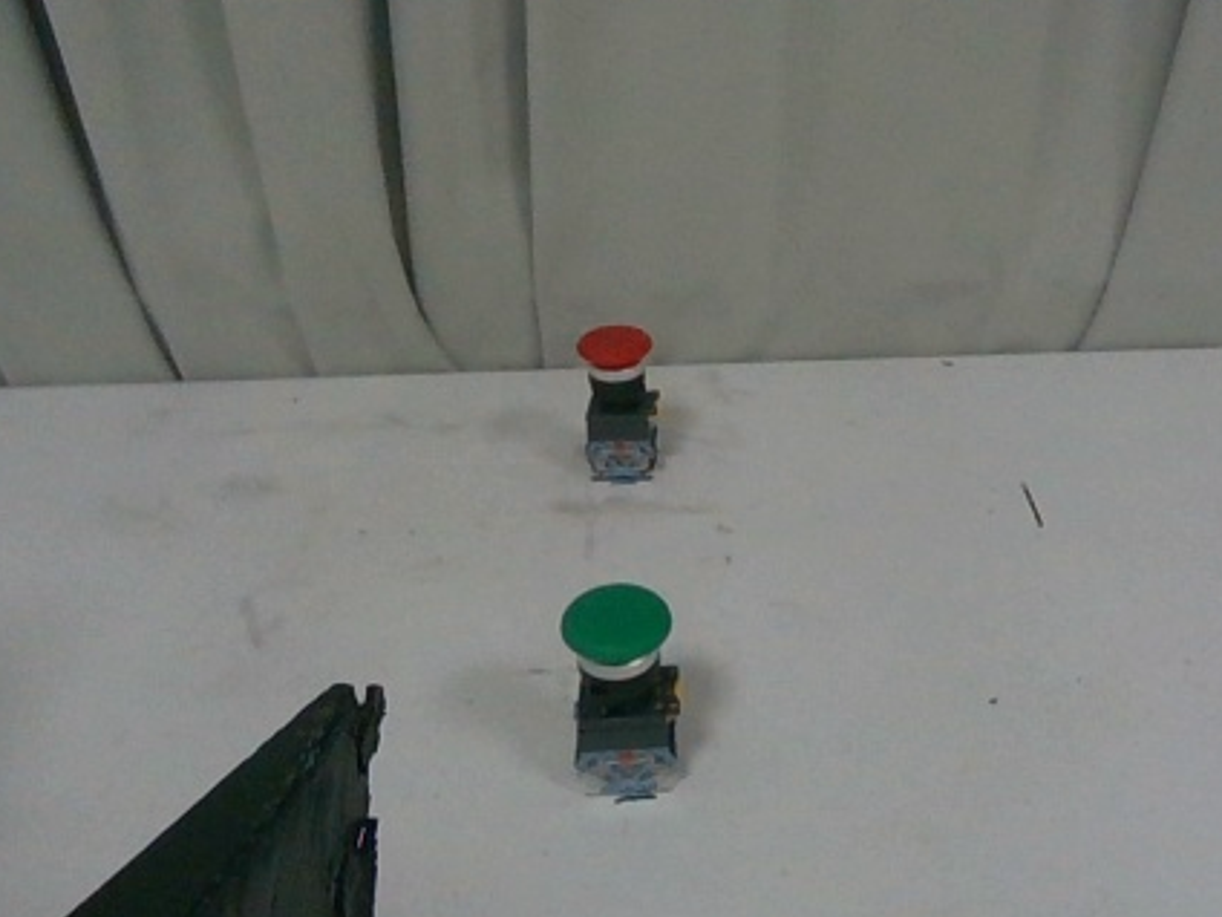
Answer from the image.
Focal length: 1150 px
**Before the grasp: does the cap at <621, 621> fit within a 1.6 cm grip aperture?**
No.

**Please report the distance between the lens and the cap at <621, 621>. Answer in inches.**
15.9 in.

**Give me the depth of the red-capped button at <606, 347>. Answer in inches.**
23.1 in.

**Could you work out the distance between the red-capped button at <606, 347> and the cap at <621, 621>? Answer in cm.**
21.3 cm.

